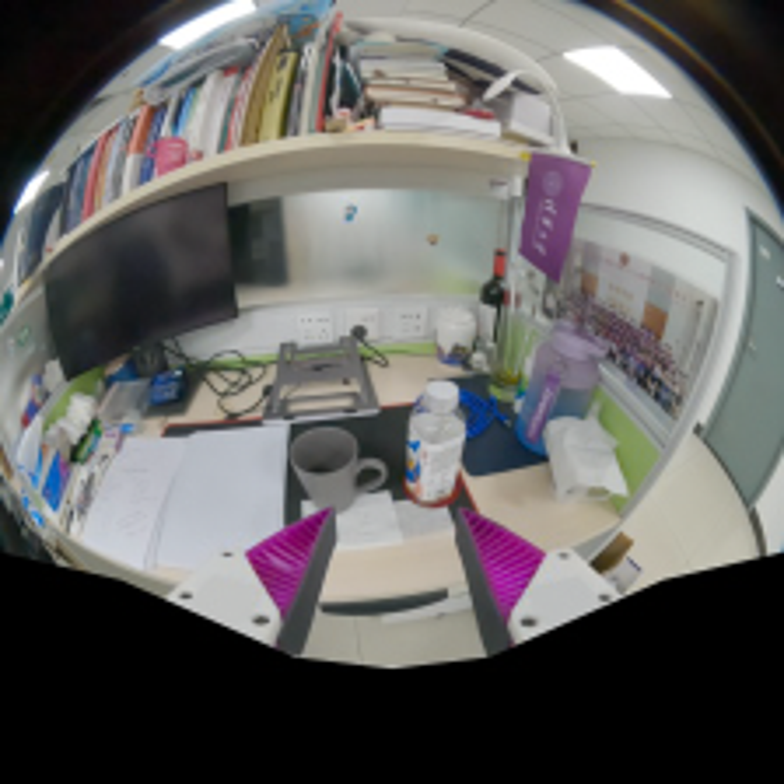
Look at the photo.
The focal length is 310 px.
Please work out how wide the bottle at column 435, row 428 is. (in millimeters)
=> 66mm
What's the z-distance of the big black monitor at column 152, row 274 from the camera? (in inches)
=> 17.9in
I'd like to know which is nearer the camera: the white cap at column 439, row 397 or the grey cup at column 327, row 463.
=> The white cap
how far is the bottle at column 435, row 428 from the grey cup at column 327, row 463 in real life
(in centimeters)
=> 17.5cm
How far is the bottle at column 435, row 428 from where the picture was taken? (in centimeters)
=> 33.5cm
